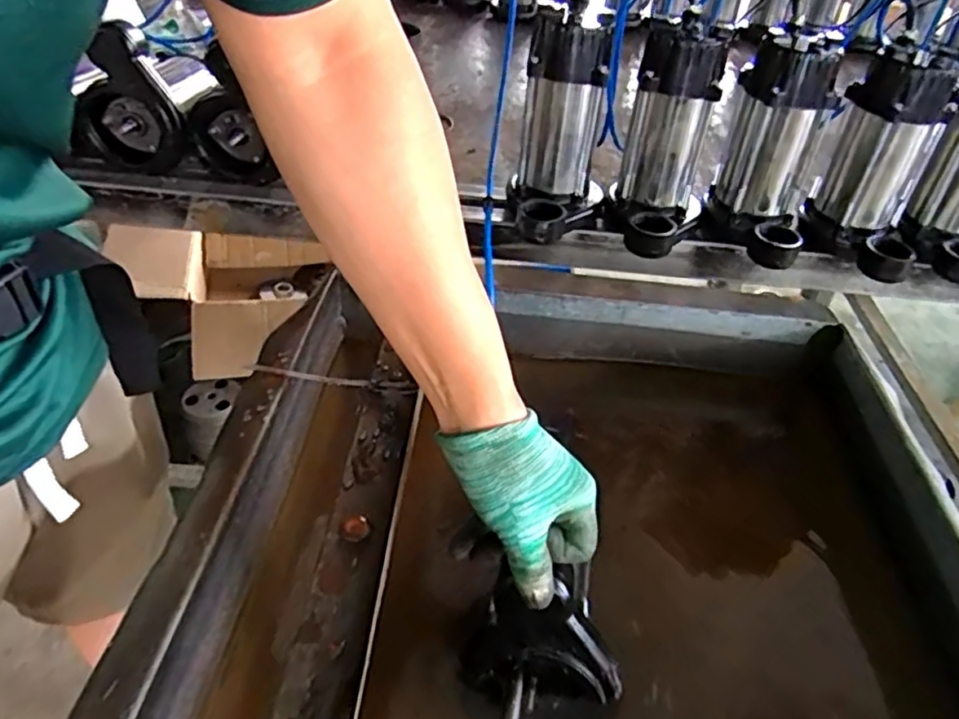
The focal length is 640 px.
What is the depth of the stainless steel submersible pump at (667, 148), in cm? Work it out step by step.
Endpoints: (690, 8), (643, 257)
Physical size: about 28.9 cm
Size in the image = sqrt((690 - 643)^2 + (257 - 8)^2) = 253 px
Depth = focal length * physical size / size in the image = 640 * 28.9 / 253 = 73.1 cm
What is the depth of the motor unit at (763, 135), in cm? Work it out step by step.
Endpoints: (807, 34), (751, 261)
Physical size: about 27.1 cm
Size in the image = sqrt((807 - 751)^2 + (261 - 34)^2) = 234 px
Depth = focal length * physical size / size in the image = 640 * 27.1 / 234 = 74.1 cm
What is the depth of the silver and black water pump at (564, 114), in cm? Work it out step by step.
Endpoints: (574, 15), (536, 244)
Physical size: about 26.2 cm
Size in the image = sqrt((574 - 536)^2 + (244 - 15)^2) = 232 px
Depth = focal length * physical size / size in the image = 640 * 26.2 / 232 = 72.3 cm
